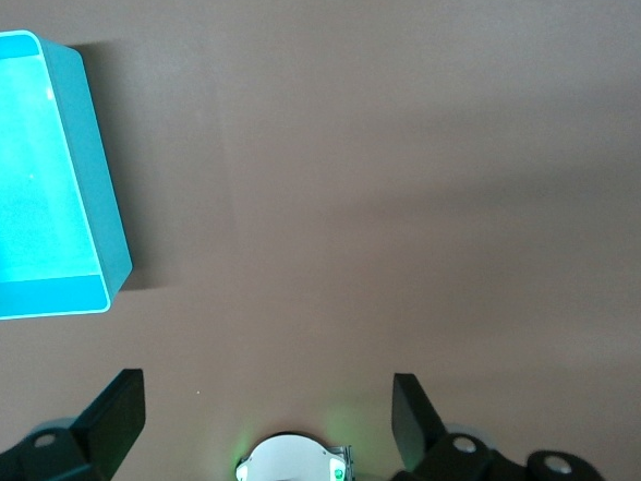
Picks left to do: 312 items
Looking at this wrist-camera photo, should the end effector go up or down to be pointed right at the turquoise bin @ column 95, row 220?
up
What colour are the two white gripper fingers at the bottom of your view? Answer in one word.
Black
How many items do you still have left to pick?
312 items
Test item: indicate whether the turquoise bin @ column 95, row 220 is located left or right of the gripper.
left
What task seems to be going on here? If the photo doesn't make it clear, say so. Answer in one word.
Unclear
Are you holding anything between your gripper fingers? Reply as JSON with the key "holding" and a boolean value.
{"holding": false}
